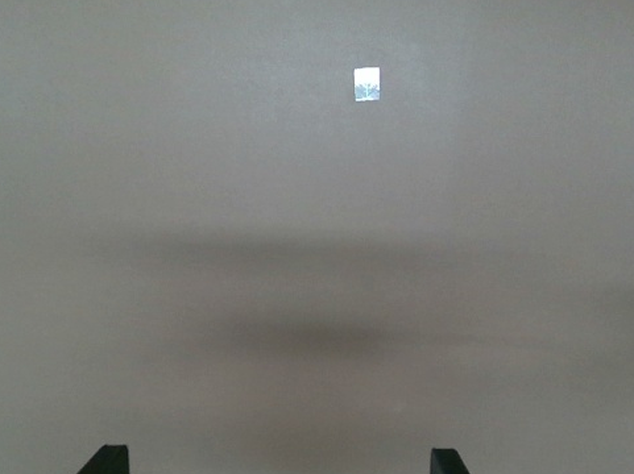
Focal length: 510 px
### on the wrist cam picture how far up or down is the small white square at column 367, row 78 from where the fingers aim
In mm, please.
215 millimeters up.

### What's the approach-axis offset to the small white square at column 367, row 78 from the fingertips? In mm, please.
354 millimeters.

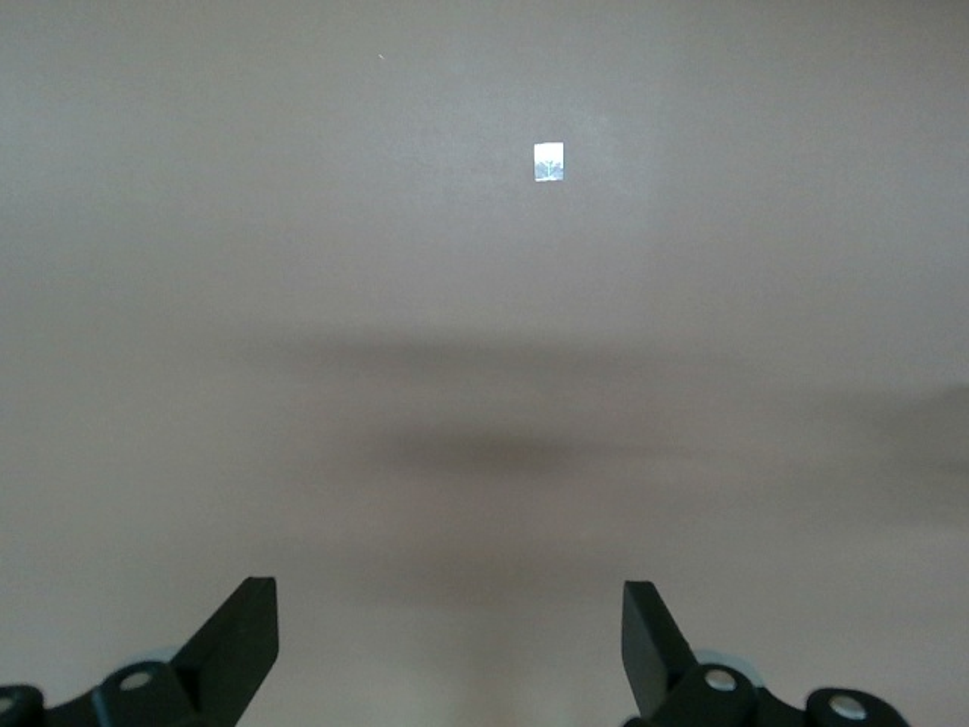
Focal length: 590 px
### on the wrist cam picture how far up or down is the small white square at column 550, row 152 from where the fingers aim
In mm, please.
217 millimeters up.

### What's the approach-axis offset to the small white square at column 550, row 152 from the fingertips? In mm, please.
353 millimeters.

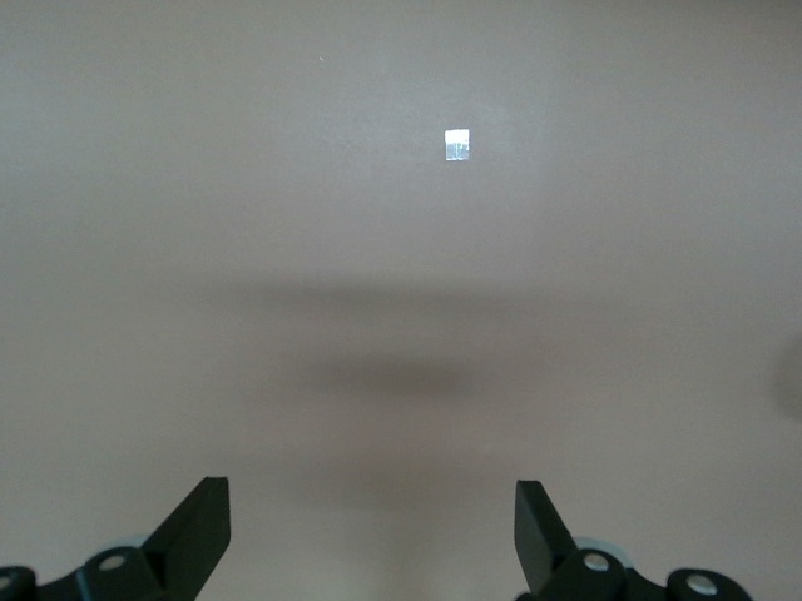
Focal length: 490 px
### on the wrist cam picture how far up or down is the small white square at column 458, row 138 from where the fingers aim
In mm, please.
206 millimeters up.

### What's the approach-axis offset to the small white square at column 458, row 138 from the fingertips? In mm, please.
360 millimeters.

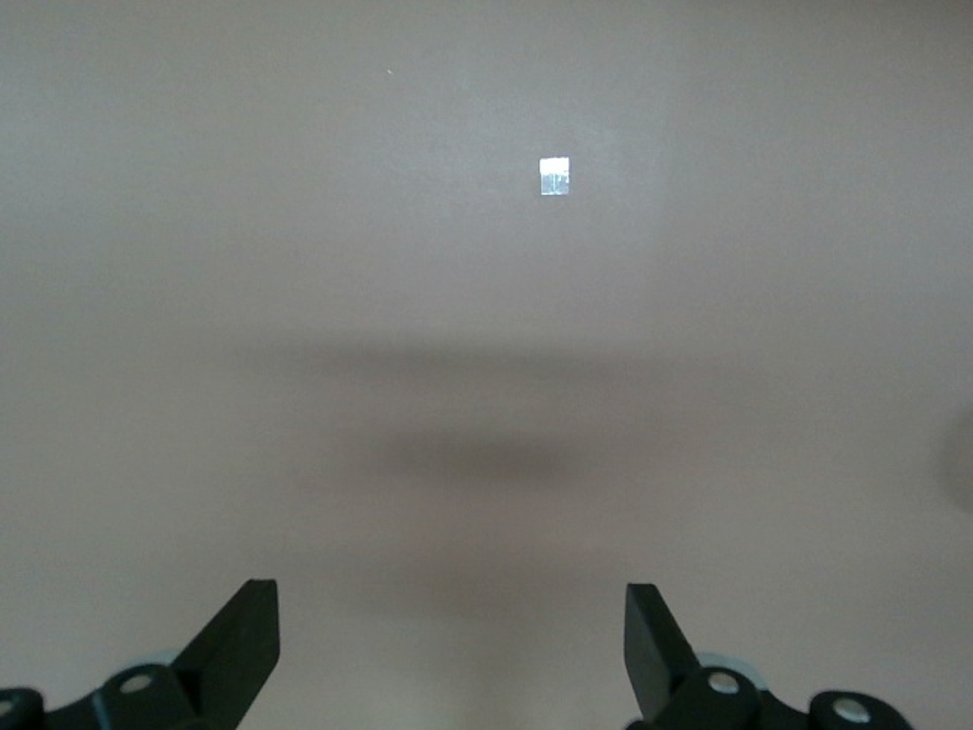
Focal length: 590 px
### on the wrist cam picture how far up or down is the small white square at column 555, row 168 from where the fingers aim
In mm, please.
206 millimeters up.

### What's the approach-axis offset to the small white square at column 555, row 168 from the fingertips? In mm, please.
360 millimeters.

